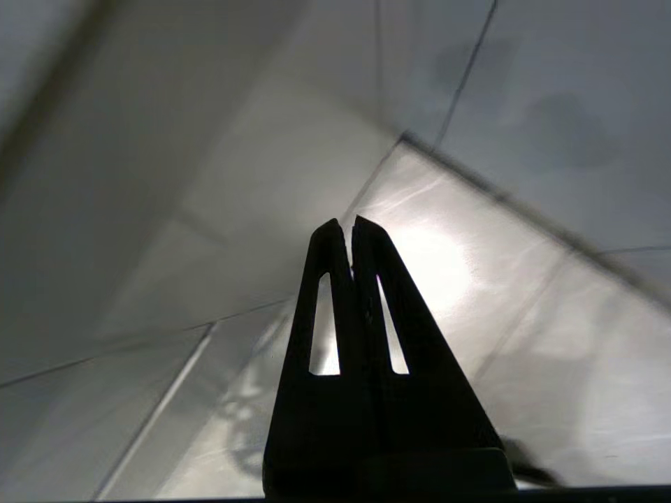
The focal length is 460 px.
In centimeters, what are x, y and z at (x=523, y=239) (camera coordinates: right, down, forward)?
(37.4, -2.4, 92.1)

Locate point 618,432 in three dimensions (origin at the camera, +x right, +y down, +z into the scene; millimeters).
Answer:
(539, 347, 878)

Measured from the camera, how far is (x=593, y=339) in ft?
2.92

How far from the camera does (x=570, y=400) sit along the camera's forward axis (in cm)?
89.2

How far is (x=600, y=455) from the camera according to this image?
0.88 m

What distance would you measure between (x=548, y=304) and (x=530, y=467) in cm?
32.7

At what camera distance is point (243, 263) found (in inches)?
17.40

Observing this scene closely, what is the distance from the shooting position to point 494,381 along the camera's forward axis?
3.001 ft

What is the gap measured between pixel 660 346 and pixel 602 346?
0.10 m

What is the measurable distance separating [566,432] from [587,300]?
10.23 inches

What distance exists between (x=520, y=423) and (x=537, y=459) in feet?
0.24

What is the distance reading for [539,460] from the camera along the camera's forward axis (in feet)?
2.94

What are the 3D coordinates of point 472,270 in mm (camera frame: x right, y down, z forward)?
(276, 39, 931)

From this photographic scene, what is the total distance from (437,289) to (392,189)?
227 mm

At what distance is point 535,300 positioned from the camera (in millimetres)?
910

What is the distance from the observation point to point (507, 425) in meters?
0.91

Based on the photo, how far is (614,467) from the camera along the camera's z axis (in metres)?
0.88

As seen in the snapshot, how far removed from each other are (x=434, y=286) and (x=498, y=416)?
28.6 cm
